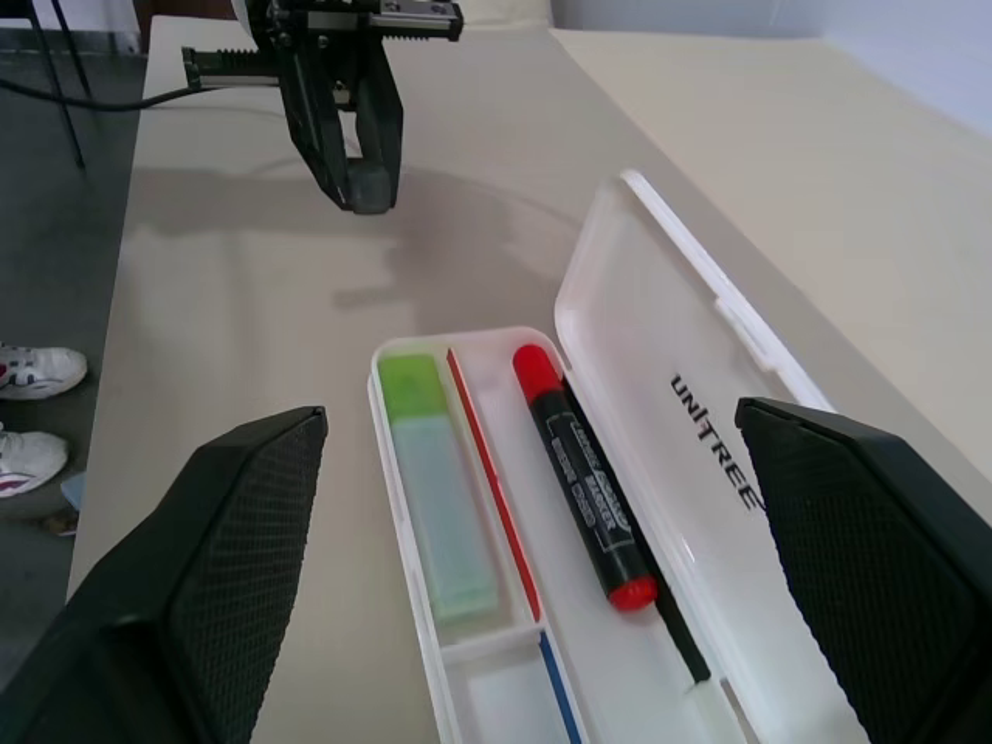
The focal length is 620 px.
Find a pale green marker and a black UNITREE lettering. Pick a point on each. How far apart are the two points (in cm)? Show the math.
Pale green marker: at (459, 574), depth ≈ 22.0 cm
Black UNITREE lettering: at (698, 411), depth ≈ 20.9 cm
Difference across the image ≈ 10.1 cm
Depth difference = 22.0 − 20.9 = 1.1 cm
Total distance = √(difference across the image² + depth difference²) = √(10.1² + 1.1²) = 10.2 cm
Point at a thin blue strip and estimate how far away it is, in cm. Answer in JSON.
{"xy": [546, 647], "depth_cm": 20.5}
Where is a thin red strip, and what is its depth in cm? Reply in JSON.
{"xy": [453, 363], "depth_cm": 27.9}
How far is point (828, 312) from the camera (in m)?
0.37
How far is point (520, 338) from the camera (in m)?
0.30
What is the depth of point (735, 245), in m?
0.41
